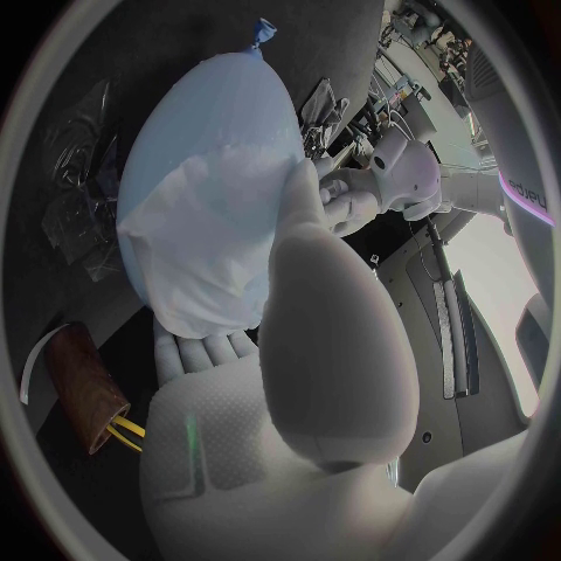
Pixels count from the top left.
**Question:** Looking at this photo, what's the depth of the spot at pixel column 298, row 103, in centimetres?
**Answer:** 21.0cm

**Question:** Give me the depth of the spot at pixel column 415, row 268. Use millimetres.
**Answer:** 1753mm

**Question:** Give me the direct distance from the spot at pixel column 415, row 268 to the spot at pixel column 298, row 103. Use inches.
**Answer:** 99.1in

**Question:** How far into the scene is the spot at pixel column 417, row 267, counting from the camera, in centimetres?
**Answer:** 171.5cm

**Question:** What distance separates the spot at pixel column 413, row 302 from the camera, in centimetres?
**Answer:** 148.4cm

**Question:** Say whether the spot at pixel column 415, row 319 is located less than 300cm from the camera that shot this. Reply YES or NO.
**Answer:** YES

